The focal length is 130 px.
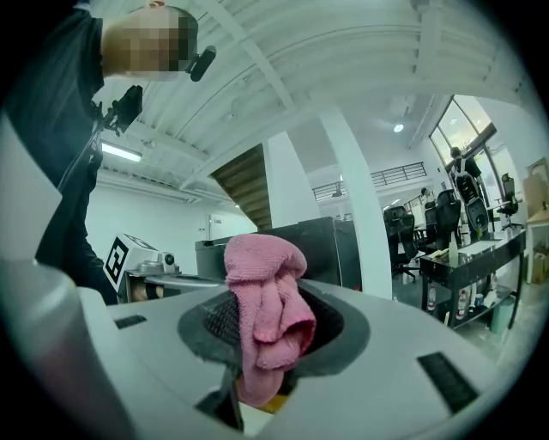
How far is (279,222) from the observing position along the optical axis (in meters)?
1.546

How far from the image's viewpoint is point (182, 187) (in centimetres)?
254.5

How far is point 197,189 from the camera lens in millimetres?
2873

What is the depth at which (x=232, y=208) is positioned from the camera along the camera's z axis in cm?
476.2

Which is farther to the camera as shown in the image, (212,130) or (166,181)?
(166,181)

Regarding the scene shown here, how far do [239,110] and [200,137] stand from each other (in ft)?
2.671

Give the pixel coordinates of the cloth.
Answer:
(266, 317)

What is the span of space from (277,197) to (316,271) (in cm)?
142.7

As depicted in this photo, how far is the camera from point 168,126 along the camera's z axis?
4.430 ft

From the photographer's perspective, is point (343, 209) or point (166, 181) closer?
point (166, 181)

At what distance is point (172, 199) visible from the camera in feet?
9.309

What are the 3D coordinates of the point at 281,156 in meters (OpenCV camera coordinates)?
(0.151, -1.076, 2.145)

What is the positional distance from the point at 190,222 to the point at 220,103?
9.783 ft

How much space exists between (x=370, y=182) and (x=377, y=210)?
23.0 cm

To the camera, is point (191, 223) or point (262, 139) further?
point (191, 223)

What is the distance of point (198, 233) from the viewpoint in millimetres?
3385

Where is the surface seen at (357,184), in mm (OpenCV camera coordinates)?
(690, -277, 935)

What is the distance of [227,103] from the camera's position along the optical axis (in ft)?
4.292
